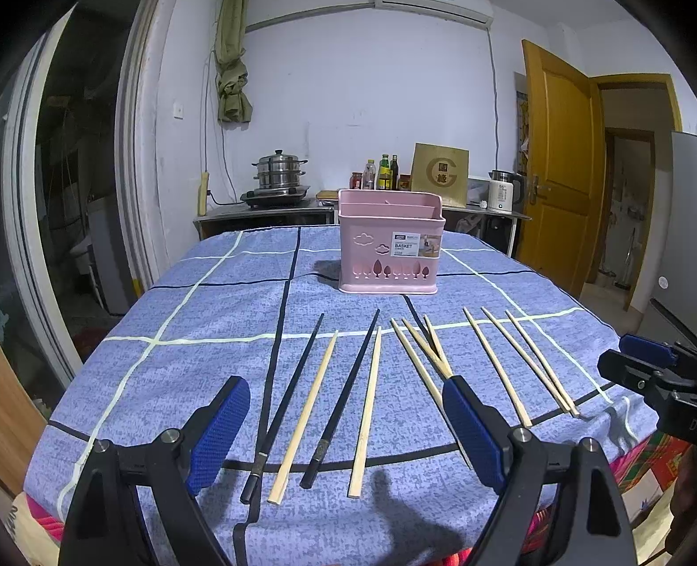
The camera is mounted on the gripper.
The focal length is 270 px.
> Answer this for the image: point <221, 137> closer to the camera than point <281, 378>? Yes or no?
no
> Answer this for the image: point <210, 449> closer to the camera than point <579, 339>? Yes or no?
yes
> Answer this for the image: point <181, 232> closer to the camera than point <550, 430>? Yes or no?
no
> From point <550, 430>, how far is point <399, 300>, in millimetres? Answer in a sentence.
Point <550, 430> and point <399, 300> sit about 249 millimetres from each other.
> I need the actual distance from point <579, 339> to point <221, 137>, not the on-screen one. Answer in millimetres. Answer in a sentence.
The real-world distance between point <579, 339> and point <221, 137> is approximately 1903 millimetres.
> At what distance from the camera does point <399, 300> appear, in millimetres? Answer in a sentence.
Point <399, 300> lies at roughly 360 millimetres from the camera.
